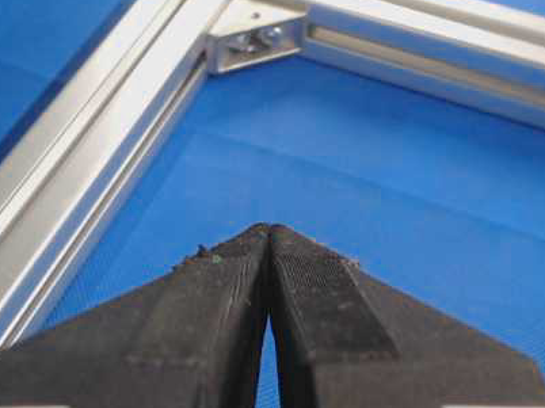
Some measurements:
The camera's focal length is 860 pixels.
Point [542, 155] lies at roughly 32.7 cm from the camera.
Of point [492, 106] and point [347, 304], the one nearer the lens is point [347, 304].
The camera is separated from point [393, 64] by 34.6 cm.
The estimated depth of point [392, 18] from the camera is 33.9 cm.
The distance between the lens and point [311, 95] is 34.5 cm.
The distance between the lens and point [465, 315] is 27.5 cm.
